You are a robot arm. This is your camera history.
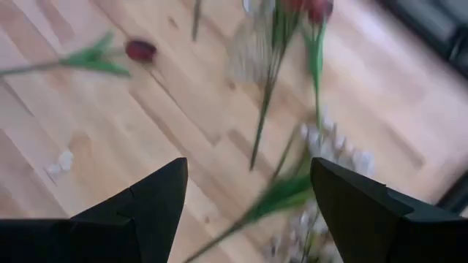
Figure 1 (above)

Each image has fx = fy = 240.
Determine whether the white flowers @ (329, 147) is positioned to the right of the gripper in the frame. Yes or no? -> Yes.
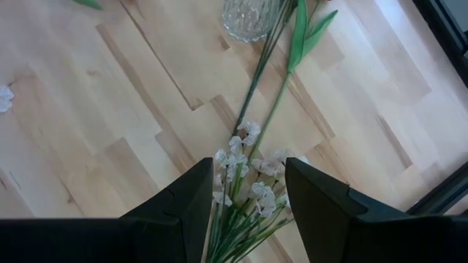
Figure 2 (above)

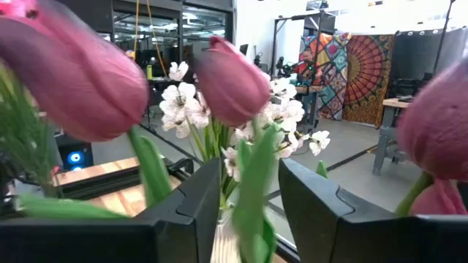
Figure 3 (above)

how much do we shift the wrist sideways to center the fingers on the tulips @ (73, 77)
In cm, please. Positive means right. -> -5.8
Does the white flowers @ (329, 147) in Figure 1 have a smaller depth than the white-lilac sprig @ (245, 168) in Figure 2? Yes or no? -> No.
